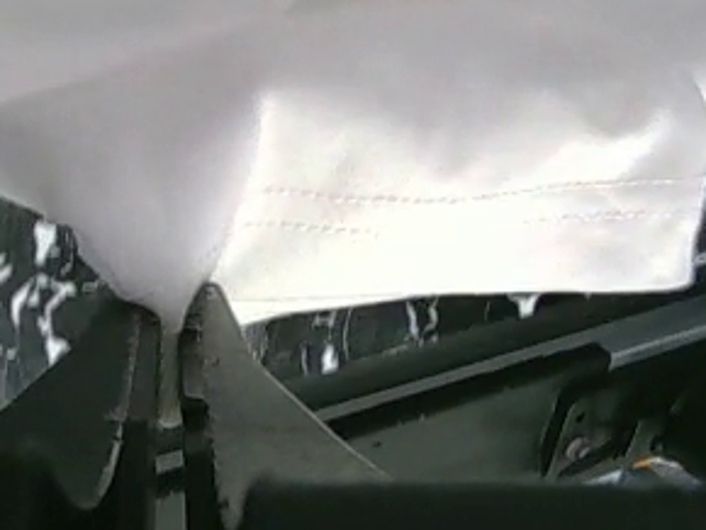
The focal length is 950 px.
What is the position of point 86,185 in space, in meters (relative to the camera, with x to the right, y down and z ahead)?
(-0.036, -0.010, 0.123)

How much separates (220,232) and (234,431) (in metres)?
0.055

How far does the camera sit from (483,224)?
163mm

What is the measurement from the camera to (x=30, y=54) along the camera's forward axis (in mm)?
248

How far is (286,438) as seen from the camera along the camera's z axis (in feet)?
0.279

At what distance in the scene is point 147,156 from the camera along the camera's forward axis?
0.124 meters

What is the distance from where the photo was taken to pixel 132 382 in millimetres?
100

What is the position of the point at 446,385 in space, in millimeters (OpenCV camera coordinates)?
(41, 54, 458)

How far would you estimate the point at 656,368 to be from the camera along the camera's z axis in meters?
0.528

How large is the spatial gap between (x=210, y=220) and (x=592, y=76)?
0.246 feet

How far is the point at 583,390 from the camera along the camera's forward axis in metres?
0.502

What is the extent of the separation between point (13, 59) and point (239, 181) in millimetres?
143

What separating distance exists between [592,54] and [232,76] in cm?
7.0

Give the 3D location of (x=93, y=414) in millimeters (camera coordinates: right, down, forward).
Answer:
(-24, 14, 88)

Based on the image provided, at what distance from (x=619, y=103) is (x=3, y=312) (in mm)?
205

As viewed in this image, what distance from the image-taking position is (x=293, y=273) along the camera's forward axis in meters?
0.148

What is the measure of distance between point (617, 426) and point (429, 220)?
1.342ft

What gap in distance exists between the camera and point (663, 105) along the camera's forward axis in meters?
0.175
